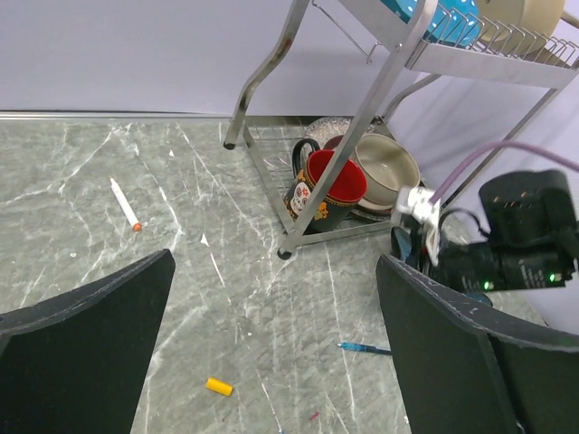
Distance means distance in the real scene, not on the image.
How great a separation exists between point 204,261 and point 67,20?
0.412 metres

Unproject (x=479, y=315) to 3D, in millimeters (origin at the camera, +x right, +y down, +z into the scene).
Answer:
(45, 23, 84)

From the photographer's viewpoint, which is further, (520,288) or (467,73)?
(467,73)

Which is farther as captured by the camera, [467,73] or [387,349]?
[387,349]

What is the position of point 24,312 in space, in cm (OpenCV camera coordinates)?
(-6.2, 2.2, 8.3)

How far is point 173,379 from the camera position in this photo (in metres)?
0.413

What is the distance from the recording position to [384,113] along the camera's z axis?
0.866 meters

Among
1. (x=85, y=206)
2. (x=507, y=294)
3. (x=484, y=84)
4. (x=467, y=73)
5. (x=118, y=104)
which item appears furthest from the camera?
(x=484, y=84)

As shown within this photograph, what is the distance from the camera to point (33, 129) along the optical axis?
1.875 feet

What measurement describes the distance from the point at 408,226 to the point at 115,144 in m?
0.511

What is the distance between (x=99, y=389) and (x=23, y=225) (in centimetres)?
48.2

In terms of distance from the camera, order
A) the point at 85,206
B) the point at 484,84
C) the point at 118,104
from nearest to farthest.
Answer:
the point at 85,206 < the point at 118,104 < the point at 484,84

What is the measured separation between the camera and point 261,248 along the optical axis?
0.579 m

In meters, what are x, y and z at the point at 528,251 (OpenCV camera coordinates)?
(0.230, 0.031, 0.336)

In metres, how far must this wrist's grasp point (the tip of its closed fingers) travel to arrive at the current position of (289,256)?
0.437

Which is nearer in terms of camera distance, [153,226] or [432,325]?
[432,325]

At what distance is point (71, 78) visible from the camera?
23.17 inches

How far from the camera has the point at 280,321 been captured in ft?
1.665

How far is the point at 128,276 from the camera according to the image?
0.111 meters

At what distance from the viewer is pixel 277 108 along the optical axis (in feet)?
2.752

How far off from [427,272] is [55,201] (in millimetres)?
508

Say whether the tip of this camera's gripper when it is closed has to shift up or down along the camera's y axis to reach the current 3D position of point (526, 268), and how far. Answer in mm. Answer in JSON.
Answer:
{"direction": "down", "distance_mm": 30}

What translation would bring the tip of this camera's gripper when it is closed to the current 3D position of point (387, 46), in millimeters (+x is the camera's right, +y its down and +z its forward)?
(106, -192, 206)

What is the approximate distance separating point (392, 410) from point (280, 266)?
0.258m

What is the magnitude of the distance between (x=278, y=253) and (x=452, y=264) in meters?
0.280

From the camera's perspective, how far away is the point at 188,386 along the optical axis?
1.358ft

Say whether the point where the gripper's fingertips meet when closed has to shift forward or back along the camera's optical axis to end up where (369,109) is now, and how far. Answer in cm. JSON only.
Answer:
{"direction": "forward", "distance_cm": 23.8}
